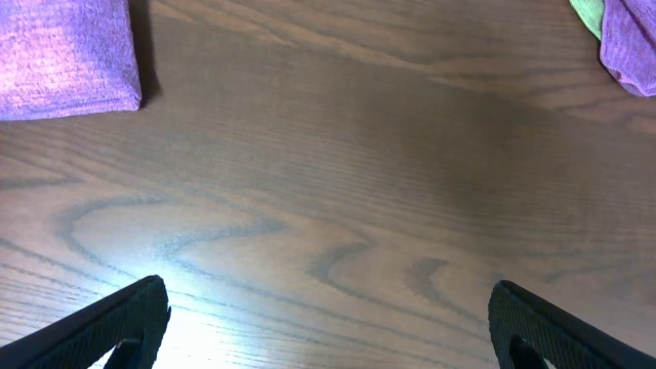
* **remaining TCP advance to the cloth at pixel column 69, row 75:** 8.4 inches
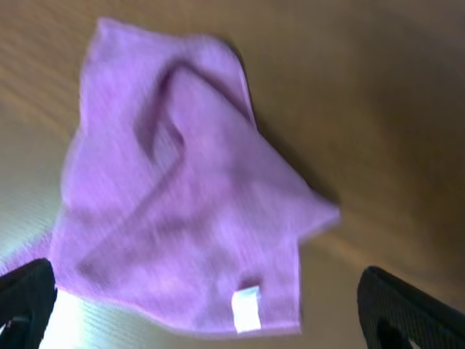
* **remaining TCP advance to the cloth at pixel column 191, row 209:** 6.1 inches
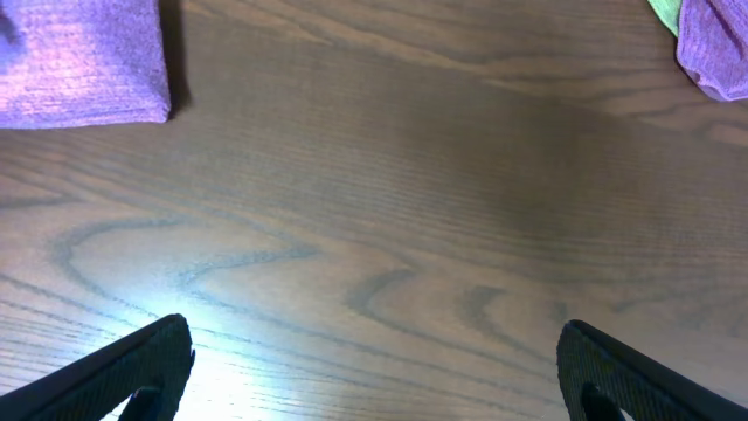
* **remaining TCP advance to the cloth at pixel column 82, row 48:** 8.7 inches
